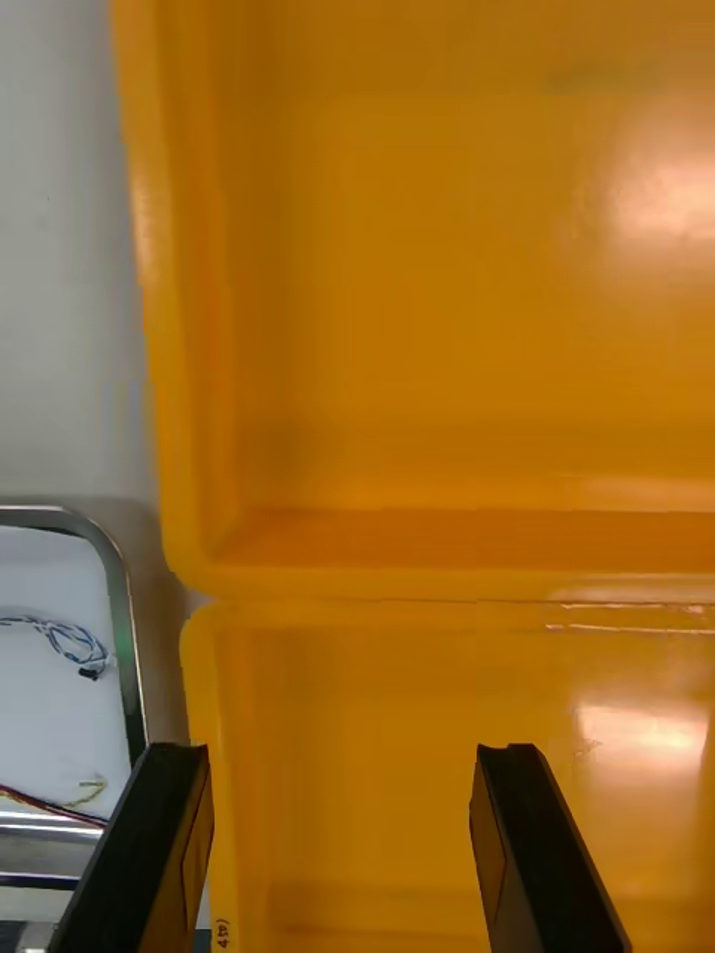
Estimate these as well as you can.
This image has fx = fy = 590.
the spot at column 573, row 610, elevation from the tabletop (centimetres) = 6.6
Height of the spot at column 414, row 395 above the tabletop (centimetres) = 0.0
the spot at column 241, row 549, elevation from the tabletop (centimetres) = 4.9
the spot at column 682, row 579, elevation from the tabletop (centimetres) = 6.6
